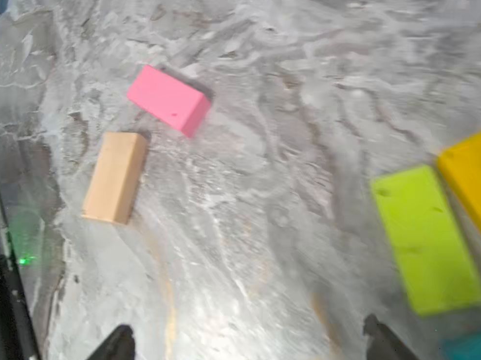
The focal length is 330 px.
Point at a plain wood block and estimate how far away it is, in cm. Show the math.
Location: (112, 189)
Endpoints: (94, 171), (137, 182)
Apparent size = sqrt((137 - 94)^2 + (182 - 171)^2) = 44 px
Physical size: about 3.2 cm
Depth = focal length * physical size / apparent size = 330 * 3.2 / 44 = 24.0 cm
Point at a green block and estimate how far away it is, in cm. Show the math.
Location: (443, 284)
Endpoints: (393, 253), (459, 230)
Apparent size = sqrt((459 - 393)^2 + (253 - 230)^2) = 70 px
Physical size: about 3.2 cm
Depth = focal length * physical size / apparent size = 330 * 3.2 / 70 = 15.1 cm
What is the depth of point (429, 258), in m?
0.153
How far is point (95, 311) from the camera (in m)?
0.209
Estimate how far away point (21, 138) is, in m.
0.282
